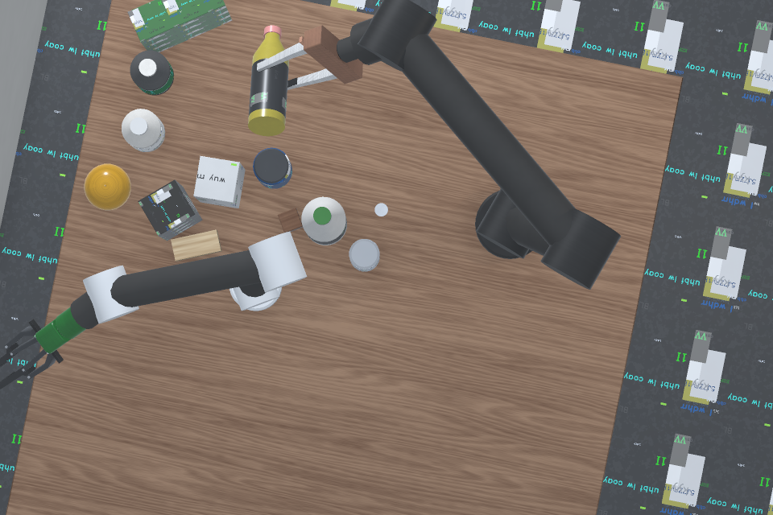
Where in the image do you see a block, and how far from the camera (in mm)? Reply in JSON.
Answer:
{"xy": [196, 245], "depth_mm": 4955}

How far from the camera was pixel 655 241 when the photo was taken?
18.882 ft

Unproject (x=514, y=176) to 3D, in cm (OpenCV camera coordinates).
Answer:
(21.0, -13.3, 459.4)

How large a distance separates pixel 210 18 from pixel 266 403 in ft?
2.261

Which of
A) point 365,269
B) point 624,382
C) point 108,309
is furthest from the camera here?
point 624,382

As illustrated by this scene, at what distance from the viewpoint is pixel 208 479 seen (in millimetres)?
4974

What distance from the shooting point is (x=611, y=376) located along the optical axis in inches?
196.10

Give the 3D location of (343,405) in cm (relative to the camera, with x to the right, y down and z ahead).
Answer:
(-7.6, 26.4, 497.8)

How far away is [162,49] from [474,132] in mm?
678

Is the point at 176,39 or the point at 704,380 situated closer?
the point at 176,39

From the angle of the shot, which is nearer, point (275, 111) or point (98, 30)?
point (275, 111)

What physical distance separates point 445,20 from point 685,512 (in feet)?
3.688

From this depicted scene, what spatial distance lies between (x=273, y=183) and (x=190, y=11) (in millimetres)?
335

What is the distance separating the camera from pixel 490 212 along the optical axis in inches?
188.37

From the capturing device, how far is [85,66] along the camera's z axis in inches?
227.04

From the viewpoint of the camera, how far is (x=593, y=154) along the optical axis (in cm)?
499.5

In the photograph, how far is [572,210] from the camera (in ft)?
15.087

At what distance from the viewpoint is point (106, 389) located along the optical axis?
196.02 inches
